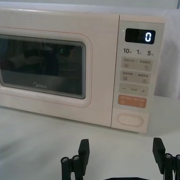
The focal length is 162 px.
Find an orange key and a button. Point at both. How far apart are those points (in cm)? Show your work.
Orange key: at (132, 101), depth ≈ 33.6 cm
Button: at (129, 120), depth ≈ 35.4 cm
Difference in the image plane ≈ 4.2 cm
Depth difference = 35.4 - 33.6 = 1.8 cm
Straight-line distance = √(difference in the image plane² + depth difference²) = √(4.2² + 1.8²) = 4.6 cm
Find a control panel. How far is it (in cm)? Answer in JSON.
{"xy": [136, 72], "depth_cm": 31.2}
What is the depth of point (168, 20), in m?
0.57
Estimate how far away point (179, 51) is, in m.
0.60
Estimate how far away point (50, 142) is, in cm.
33.2
